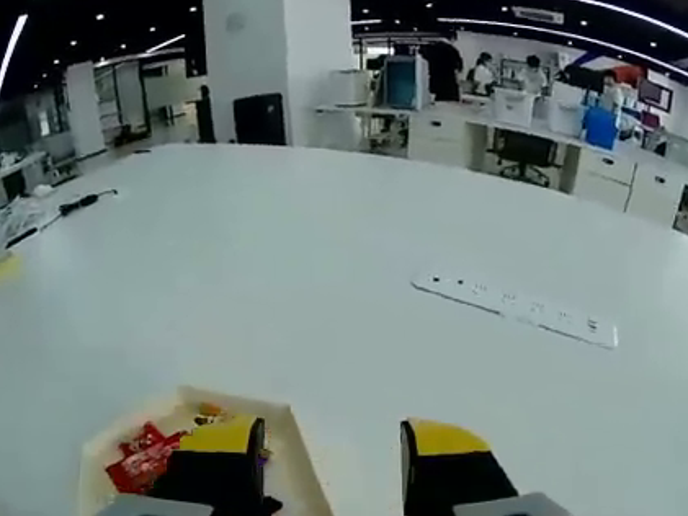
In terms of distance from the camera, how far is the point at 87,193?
0.98m

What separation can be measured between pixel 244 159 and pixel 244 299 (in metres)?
0.81

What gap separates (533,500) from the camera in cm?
6.1

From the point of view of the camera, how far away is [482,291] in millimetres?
437

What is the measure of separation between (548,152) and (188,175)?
117.00 inches

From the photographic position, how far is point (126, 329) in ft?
1.24

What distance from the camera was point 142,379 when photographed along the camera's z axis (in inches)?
12.23

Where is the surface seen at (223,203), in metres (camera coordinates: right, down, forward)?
(-0.274, -0.126, 0.748)

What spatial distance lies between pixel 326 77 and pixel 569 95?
209.9 cm

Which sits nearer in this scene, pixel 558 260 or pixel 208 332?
pixel 208 332

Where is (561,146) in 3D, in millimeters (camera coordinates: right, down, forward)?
(1988, -1038, 2595)

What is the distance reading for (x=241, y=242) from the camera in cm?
57.7

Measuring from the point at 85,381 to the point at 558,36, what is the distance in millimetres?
8219

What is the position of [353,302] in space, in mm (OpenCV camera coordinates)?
(12, 56, 426)

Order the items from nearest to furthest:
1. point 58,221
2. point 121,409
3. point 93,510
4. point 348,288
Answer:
point 93,510 < point 121,409 < point 348,288 < point 58,221

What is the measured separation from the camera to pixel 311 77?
2744 mm

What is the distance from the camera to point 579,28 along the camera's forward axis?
4234 mm

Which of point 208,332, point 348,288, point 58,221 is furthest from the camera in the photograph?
point 58,221

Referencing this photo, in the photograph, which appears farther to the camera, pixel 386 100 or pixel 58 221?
pixel 386 100

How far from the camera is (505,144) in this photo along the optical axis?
9.328 ft

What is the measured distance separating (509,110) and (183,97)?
6.85 metres

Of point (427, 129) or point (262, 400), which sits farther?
point (427, 129)

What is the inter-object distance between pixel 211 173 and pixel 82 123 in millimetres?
7198
